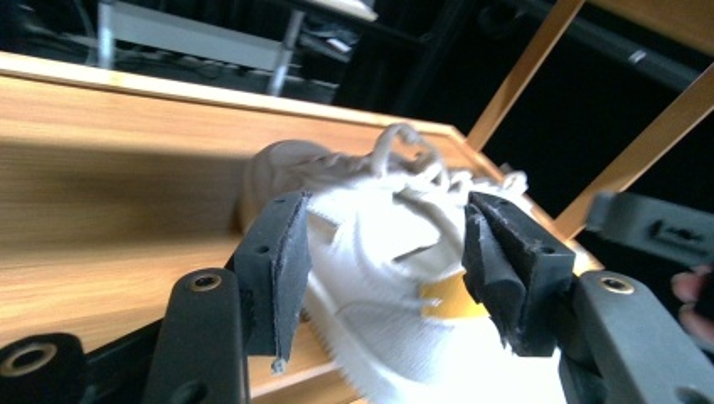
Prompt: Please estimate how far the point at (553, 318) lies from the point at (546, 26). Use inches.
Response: Roughly 14 in.

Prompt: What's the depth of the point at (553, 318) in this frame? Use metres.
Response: Roughly 0.07 m.

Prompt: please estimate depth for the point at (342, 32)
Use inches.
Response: Roughly 77 in.

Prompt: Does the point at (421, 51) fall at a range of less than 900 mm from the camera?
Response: No.

